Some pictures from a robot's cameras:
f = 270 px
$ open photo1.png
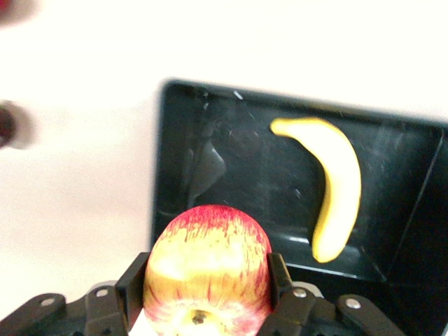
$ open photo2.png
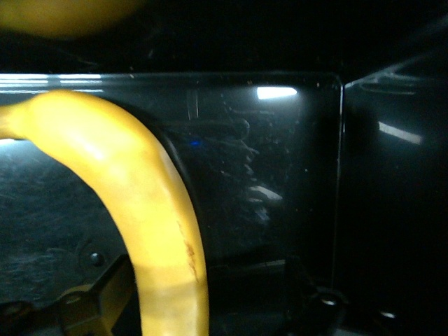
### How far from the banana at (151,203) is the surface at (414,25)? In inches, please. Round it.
5

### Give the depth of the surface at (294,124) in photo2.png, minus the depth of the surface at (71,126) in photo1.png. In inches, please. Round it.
-8

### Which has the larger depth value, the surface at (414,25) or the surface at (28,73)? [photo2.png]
surface at (28,73)

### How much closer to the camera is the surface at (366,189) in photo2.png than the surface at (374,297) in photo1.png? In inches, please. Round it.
8

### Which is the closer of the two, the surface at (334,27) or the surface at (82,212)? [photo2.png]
surface at (334,27)

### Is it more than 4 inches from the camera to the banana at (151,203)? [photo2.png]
yes

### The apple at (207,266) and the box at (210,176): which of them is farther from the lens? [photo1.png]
box

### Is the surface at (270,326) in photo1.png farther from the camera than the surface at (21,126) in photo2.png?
no

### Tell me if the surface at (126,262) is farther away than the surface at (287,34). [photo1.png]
yes

